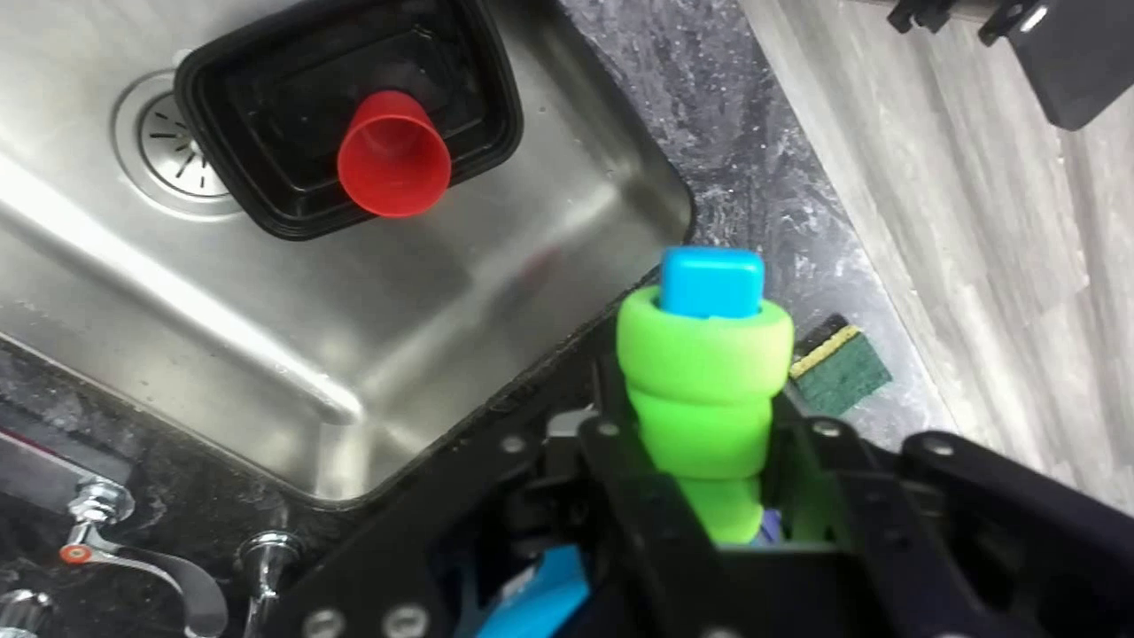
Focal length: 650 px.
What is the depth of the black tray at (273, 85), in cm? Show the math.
Real size ≈ 22.1 cm
Edge pixels: (211, 162), (500, 43)
Apparent size = √((500 − 211)² + (162 − 43)²) = 313 px
Distance = focal length × real size ÷ apparent size = 650 × 22.1 ÷ 313 = 45.9 cm
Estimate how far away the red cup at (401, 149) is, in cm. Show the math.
Real size ≈ 7.8 cm
Edge pixels: (344, 187), (434, 129)
Apparent size = √((434 − 344)² + (187 − 129)²) = 107 px
Distance = focal length × real size ÷ apparent size = 650 × 7.8 ÷ 107 = 47.4 cm
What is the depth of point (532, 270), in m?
0.608
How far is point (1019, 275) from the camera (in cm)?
190.9
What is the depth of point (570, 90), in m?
0.529
